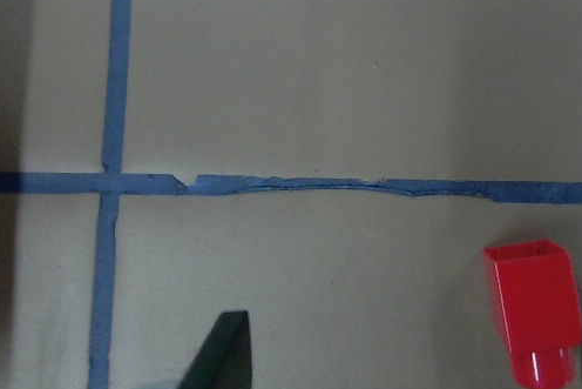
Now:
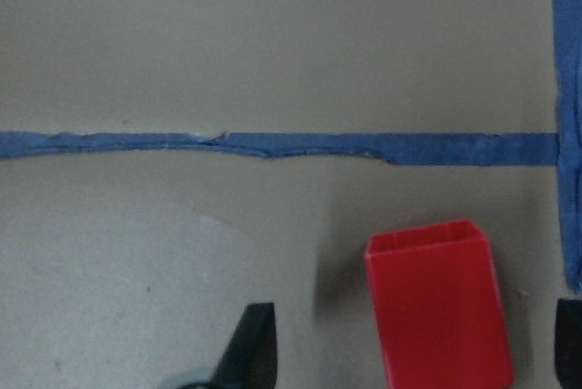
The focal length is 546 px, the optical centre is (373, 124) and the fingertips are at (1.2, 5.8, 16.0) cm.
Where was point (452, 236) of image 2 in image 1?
[539, 251]
